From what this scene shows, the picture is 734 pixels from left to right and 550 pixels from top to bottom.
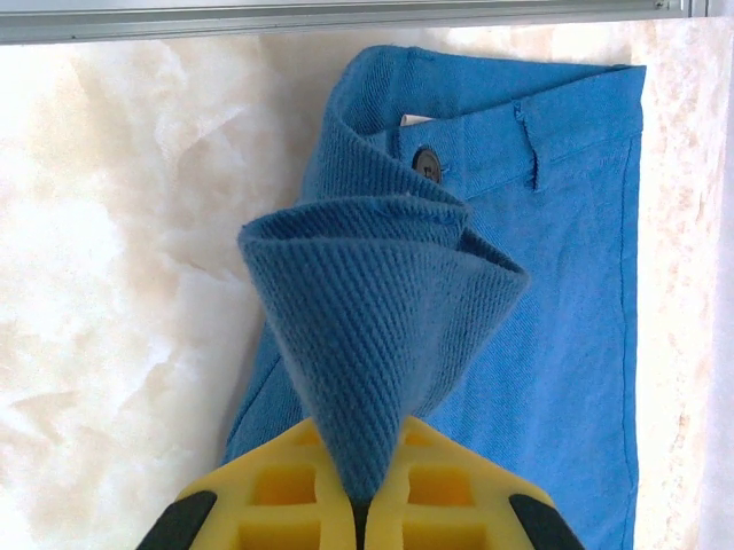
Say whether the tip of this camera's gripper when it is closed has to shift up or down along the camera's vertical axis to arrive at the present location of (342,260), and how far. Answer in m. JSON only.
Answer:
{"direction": "up", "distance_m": 0.037}

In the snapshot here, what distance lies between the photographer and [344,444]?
2.70 inches

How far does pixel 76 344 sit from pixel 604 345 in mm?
319

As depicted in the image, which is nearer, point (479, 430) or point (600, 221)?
point (479, 430)

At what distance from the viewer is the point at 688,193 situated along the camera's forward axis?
1.196 ft

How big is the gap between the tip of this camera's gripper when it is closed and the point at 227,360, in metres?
0.09

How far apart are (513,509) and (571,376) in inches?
10.53

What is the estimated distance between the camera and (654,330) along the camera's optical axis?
369mm

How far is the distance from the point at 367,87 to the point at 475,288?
0.372 ft

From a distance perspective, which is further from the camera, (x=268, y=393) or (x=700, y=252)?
(x=700, y=252)

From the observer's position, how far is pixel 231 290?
0.17m

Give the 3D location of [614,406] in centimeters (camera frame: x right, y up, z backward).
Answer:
(19.5, -9.8, -34.3)

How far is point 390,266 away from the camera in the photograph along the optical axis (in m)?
0.07

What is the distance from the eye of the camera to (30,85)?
0.415 feet

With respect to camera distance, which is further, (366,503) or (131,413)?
(131,413)

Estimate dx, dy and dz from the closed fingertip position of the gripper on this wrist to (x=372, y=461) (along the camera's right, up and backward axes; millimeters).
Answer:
(1, 7, 26)

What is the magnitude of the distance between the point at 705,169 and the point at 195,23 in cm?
41.4

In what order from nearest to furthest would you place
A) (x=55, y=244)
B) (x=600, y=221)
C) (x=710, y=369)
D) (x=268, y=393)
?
(x=55, y=244) < (x=268, y=393) < (x=600, y=221) < (x=710, y=369)

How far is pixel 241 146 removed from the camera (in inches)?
6.37

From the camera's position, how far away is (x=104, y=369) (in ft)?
0.49

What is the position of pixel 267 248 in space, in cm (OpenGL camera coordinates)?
(-1.4, 0.5, -6.8)

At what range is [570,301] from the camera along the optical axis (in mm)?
283

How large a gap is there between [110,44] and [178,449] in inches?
5.46

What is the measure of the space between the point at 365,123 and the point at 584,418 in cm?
26.4

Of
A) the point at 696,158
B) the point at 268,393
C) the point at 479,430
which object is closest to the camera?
the point at 268,393

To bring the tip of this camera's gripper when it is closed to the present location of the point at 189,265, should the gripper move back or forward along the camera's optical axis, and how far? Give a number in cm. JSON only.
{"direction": "forward", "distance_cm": 6.5}

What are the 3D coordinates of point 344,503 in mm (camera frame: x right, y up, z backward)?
(-2, -31, -62)
